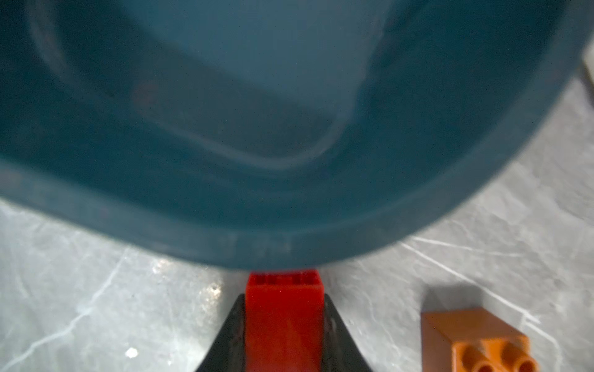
Input: what is distance of point (191, 55) to the camera
In cm, please. A rough figure will do. Write numbers in words.
Output: Nine centimetres.
Input: For this image, determine the depth of point (454, 255). In cm, please. A rough figure will do. Write numbers in words.
Output: Ten centimetres.
Input: How long would a straight line from point (118, 95) to point (454, 255) be in cm? A rough figure will do. Write numbers in words.
Output: Seventeen centimetres.
Input: Depth estimate for point (384, 266), please. In cm, please. A rough figure will do. Write numbers in words.
Output: Ten centimetres.
Input: How far back from the lens is point (109, 298) in cm? A rough figure will do. Write numbers in words.
Output: Nine centimetres.
